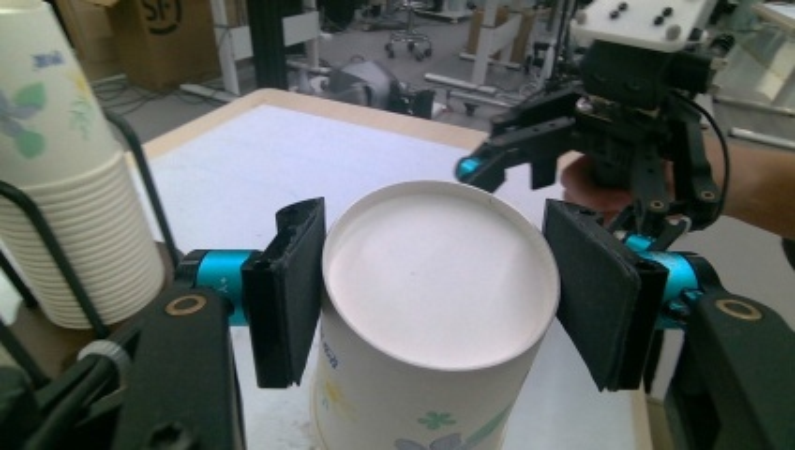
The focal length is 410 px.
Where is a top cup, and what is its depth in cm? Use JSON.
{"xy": [57, 137], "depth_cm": 20.5}
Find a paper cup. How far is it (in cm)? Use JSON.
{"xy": [439, 270], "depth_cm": 8.3}
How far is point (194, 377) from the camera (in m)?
0.05
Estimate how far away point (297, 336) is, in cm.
7.9
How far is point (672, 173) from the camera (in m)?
0.21
